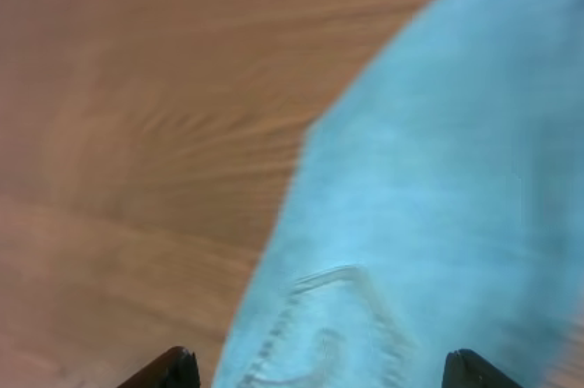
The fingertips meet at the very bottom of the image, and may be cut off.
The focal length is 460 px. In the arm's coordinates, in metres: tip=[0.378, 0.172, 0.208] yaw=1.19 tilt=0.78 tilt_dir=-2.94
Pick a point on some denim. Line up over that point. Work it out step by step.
Denim: pixel (576, 59)
Spot straight below the gripper: (469, 328)
Error right in the image: about 0.062 m
Error up in the image: about 0.142 m
Image right, in the arm's axes = (cos(yaw), sin(yaw)) = (cos(1.19), sin(1.19)) = (0.372, 0.928)
Image up, in the arm's axes = (-sin(yaw), cos(yaw)) = (-0.928, 0.372)
Move = error right * image right + error up * image up = 0.062 * (0.372, 0.928) + 0.142 * (-0.928, 0.372) = (-0.109, 0.110) m
New position = tip + move = (0.378, 0.172) + (-0.109, 0.110) = (0.269, 0.282) m
Length of the move = sqrt((-0.109)^2 + 0.110^2) = 0.155 m
Lined up already (within 0.02 m)? 0.155 >= 0.02, so no
